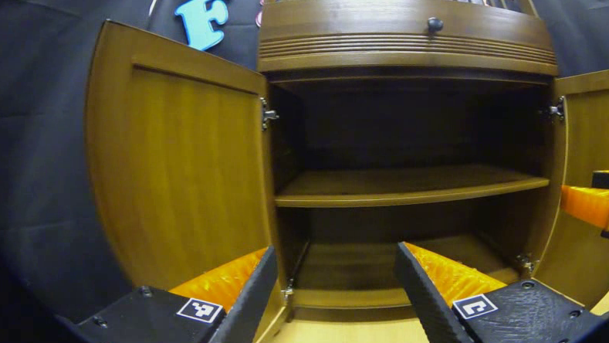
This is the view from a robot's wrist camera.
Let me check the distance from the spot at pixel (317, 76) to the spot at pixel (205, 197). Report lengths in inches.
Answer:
10.0
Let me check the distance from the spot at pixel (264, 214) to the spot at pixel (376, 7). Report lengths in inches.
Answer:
16.9
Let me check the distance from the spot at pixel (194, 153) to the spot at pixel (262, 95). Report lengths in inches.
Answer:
7.0
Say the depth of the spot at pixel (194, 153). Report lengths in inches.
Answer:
9.4
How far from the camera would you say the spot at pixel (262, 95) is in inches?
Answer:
14.4
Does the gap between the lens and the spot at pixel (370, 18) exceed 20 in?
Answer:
no
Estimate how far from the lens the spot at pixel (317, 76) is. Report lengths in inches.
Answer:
13.9
